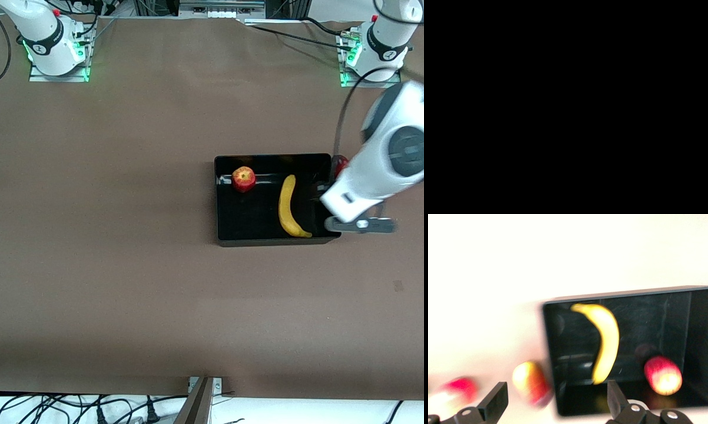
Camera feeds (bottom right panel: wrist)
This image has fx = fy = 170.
1. I'm curious how wide the apple located at 663,375 is. Measure in meters. Roughly is fine. Just the number.
0.07
2. How far off is the apple located at 663,375 from whoever took this picture, in meters? Roughly is fine. Just the number.
0.35
3. what depth is the banana located at 606,341 at
Measure in meters. Roughly is fine. Just the number.
0.36
4. From where this photo was taken, how far away is the red fruit located at 459,389, in meters? Roughly is fine. Just the number.
0.38
